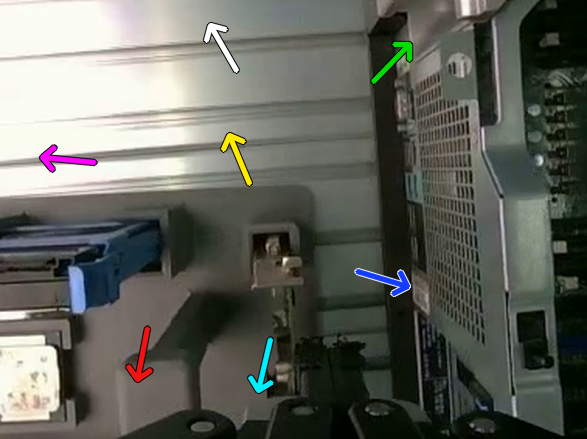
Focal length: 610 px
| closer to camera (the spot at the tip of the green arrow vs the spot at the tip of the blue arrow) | The spot at the tip of the green arrow |
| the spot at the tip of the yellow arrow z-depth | 0.37 m |
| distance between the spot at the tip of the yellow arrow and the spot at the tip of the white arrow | 0.07 m |
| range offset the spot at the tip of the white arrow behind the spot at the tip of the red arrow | 0.13 m |
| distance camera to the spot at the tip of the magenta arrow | 0.37 m |
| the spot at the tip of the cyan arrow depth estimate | 0.38 m |
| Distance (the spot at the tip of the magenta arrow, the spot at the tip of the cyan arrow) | 0.19 m |
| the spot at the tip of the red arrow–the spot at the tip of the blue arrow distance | 0.18 m |
